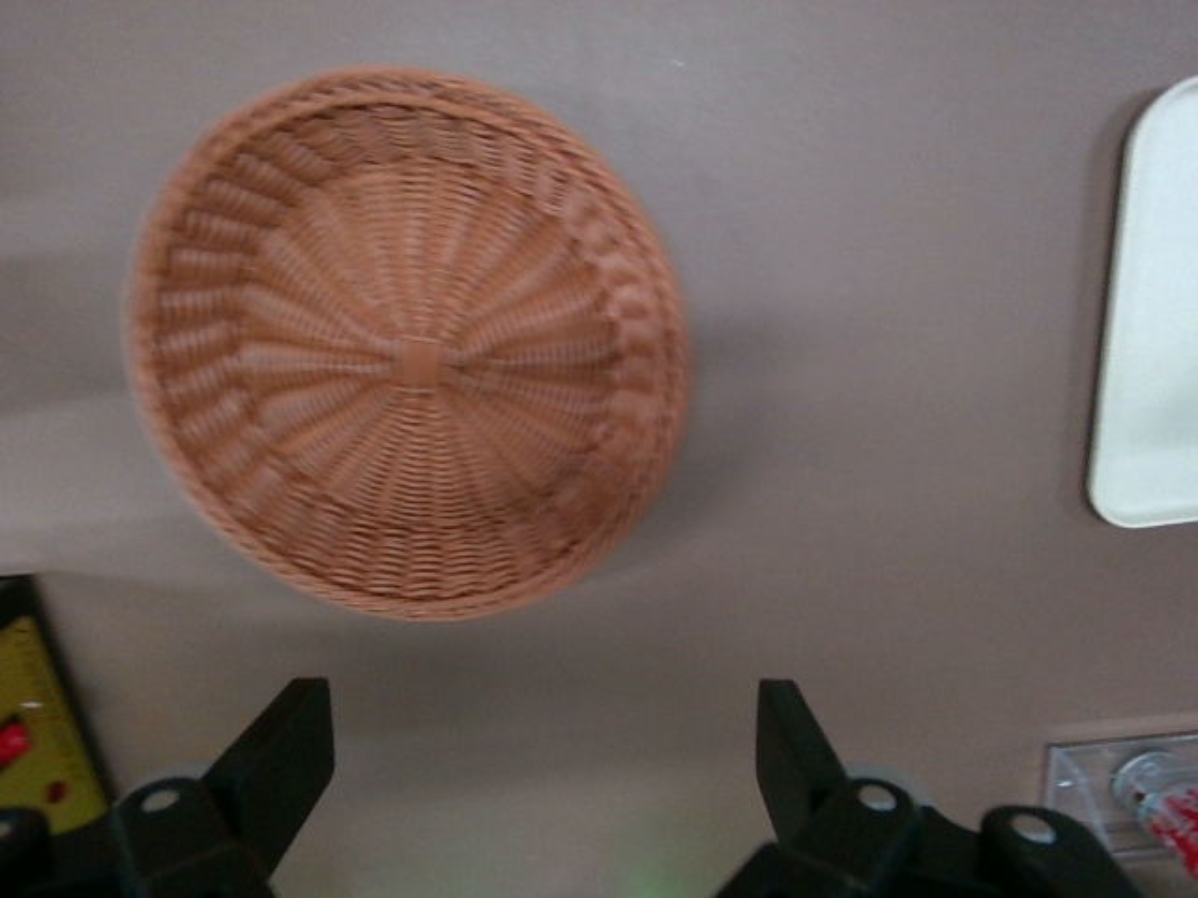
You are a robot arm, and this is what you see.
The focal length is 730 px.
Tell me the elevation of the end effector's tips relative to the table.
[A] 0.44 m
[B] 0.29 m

B

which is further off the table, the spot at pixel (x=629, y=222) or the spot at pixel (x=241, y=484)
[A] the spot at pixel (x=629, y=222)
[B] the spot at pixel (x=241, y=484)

A

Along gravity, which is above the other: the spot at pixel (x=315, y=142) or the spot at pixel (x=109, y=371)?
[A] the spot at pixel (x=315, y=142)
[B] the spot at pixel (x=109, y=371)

A

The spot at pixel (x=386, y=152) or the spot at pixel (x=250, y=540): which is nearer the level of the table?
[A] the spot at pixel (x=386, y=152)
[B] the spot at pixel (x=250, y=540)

A

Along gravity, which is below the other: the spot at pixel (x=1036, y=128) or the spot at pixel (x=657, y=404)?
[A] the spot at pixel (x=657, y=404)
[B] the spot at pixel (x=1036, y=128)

B

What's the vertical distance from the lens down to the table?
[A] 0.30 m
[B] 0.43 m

B

